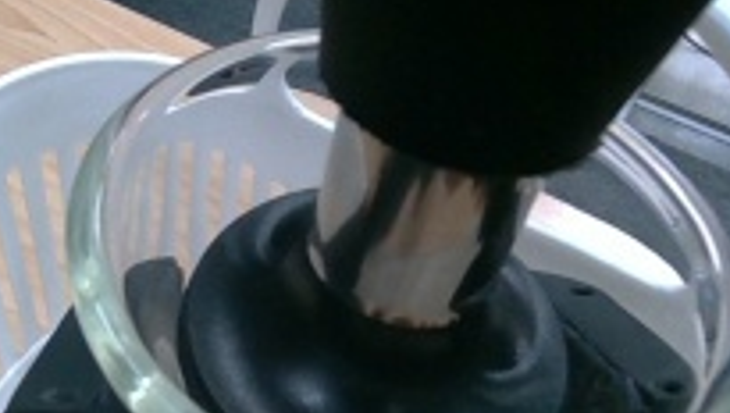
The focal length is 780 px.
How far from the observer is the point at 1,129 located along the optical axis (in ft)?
0.443

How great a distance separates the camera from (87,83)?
144 mm

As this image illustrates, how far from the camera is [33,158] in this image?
5.70 inches

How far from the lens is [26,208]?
0.150 meters
